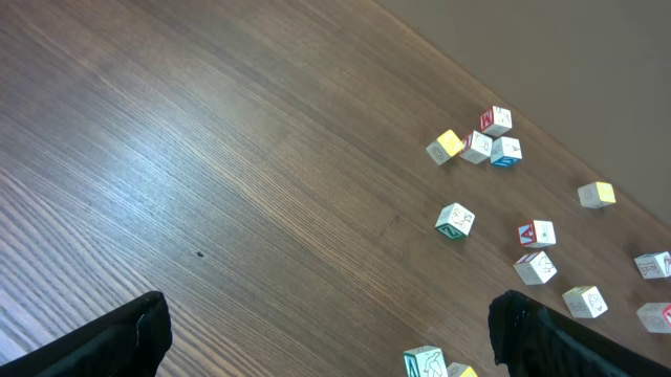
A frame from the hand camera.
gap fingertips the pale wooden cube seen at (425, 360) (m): 0.29
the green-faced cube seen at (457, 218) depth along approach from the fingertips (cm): 28
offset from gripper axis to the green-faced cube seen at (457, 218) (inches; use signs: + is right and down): (6, 5)
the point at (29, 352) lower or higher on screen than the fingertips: lower
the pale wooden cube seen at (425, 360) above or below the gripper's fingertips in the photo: below
